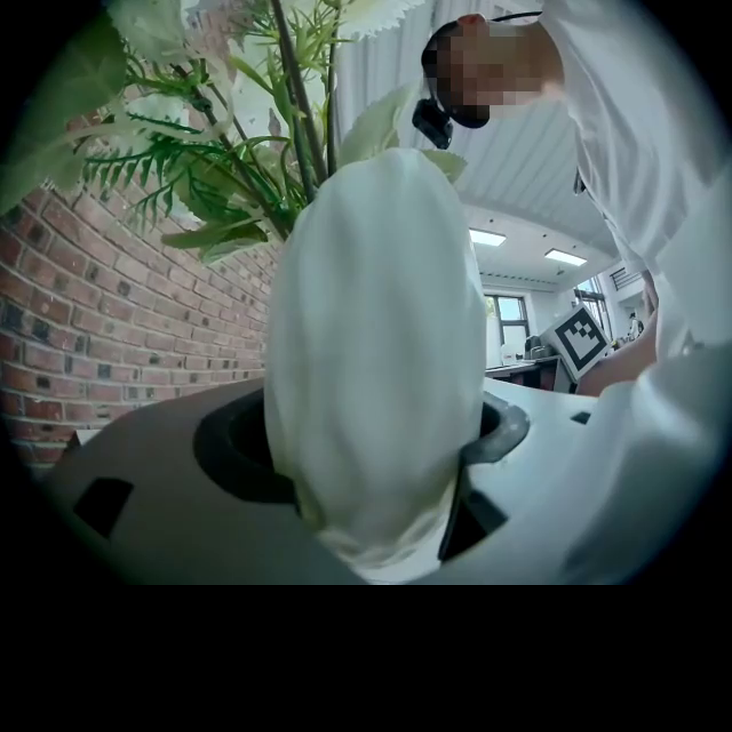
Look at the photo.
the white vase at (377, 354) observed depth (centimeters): 6
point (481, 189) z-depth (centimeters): 167
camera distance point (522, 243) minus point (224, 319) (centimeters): 153
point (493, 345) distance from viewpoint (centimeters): 286
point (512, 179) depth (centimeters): 143
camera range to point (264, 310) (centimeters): 101
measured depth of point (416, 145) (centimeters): 138
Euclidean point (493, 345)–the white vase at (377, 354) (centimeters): 393
